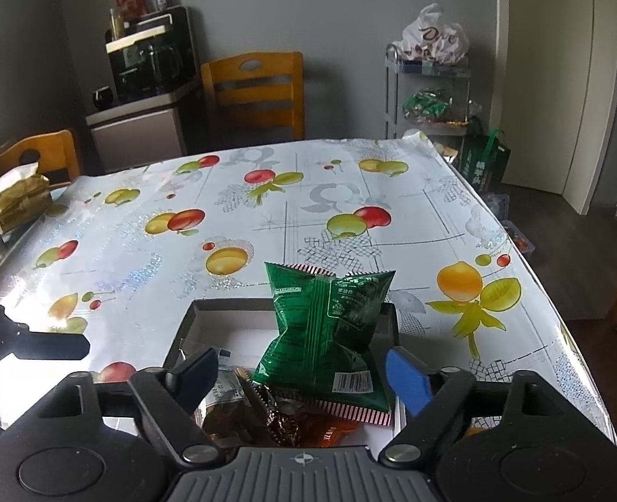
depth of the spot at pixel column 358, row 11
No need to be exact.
116 cm
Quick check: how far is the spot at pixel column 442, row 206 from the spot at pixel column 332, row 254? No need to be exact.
19 cm
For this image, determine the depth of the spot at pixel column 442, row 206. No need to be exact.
47 cm
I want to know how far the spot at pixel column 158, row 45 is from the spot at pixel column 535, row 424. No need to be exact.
153 cm
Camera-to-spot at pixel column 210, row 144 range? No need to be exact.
144 cm
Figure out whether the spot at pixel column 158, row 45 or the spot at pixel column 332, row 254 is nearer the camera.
the spot at pixel column 332, row 254
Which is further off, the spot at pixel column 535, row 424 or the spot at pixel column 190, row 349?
the spot at pixel column 190, row 349
